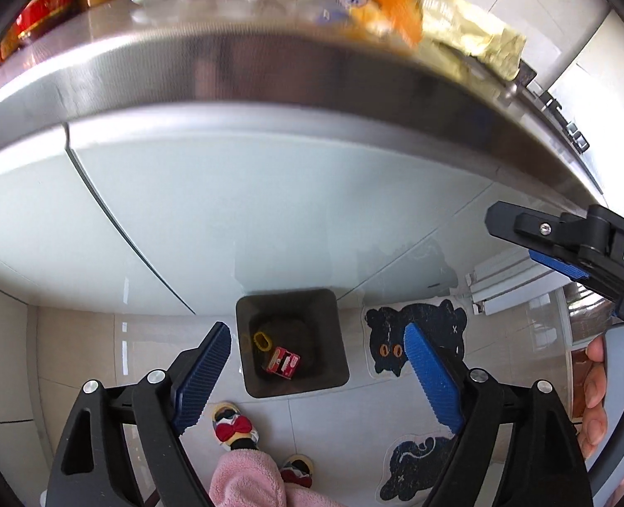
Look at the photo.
Prompt: Find the distance between the spot at (185, 252) and the spot at (361, 118). I need it in metres.
Response: 0.258 meters

Prompt: How far off is the spot at (271, 182) from whoever took this picture in metres?
Response: 0.191 meters

Prompt: What's the distance to the spot at (361, 118) from the camera position in metres?
Response: 0.116 meters

Prompt: Is the spot at (258, 435) in excess of 0.49 meters from the lens? Answer yes or no.
Response: yes

